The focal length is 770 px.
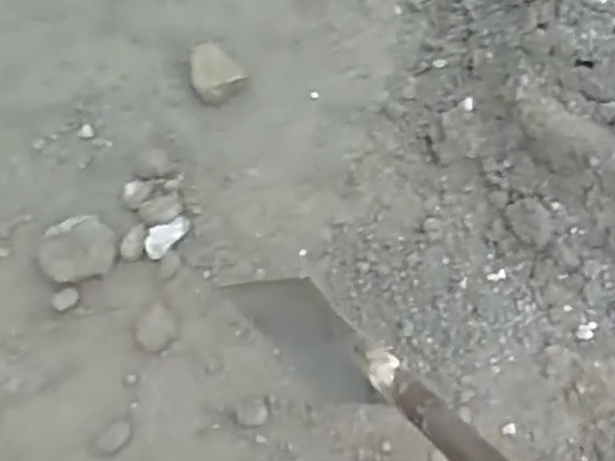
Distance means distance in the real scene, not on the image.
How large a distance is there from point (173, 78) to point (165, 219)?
1.043ft

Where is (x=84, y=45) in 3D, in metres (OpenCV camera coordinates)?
(-0.429, -0.372, 1.648)

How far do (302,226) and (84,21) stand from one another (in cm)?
64.2

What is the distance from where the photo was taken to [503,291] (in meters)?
1.32

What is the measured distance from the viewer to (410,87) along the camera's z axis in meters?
1.51

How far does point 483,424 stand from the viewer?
1286 millimetres

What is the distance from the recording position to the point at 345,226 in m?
1.43

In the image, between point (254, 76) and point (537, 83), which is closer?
point (537, 83)

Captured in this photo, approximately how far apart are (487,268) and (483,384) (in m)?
0.20

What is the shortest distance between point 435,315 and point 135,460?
0.53 m

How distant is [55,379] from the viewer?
140.0 centimetres

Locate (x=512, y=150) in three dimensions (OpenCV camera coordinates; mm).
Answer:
(379, -147, 1372)

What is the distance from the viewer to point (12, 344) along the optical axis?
1426 mm

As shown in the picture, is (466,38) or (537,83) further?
(466,38)

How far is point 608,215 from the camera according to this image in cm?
125.0

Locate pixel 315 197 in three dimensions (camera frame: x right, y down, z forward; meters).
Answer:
(0.021, -0.062, 1.465)

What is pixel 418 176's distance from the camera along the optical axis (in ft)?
4.70

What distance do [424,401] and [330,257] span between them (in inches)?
27.70

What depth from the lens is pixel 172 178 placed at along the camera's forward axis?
1487 millimetres

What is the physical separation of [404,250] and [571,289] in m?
0.31
